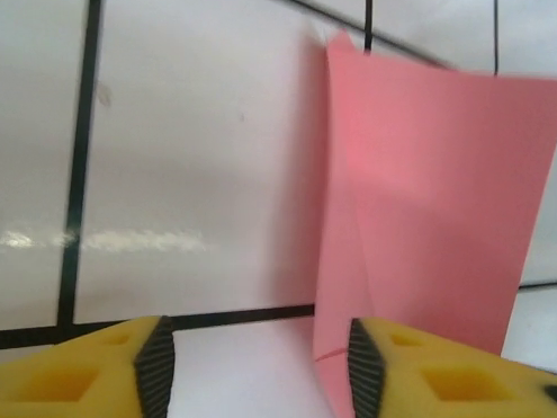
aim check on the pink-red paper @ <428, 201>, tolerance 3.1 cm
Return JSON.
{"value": false}

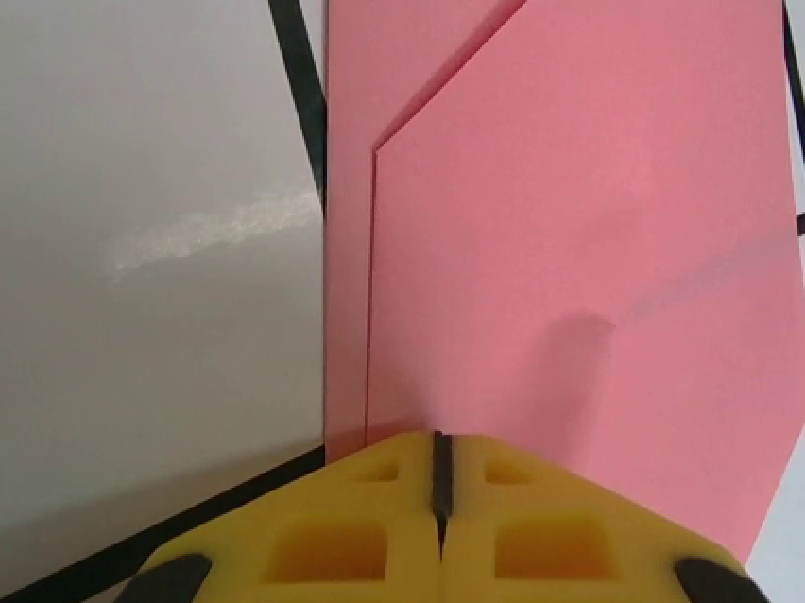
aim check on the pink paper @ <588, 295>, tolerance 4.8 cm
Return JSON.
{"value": true}

